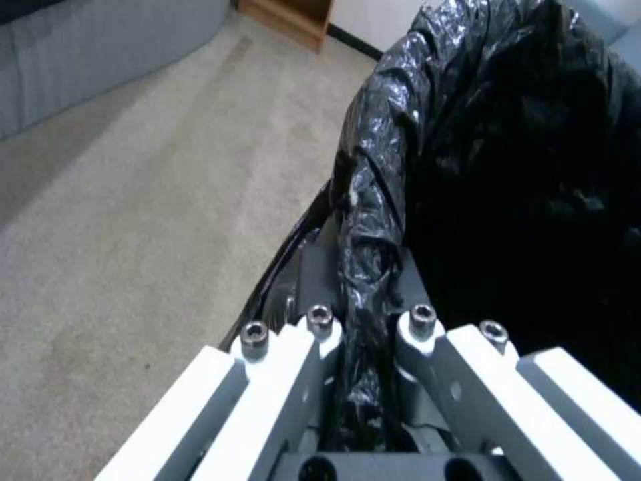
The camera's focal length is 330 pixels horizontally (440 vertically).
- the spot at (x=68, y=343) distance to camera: 447 millimeters.
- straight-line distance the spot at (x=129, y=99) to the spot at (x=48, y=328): 505 millimeters.
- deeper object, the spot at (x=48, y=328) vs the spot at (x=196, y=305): The spot at (x=196, y=305).
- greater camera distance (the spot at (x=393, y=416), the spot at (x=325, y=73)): The spot at (x=325, y=73).
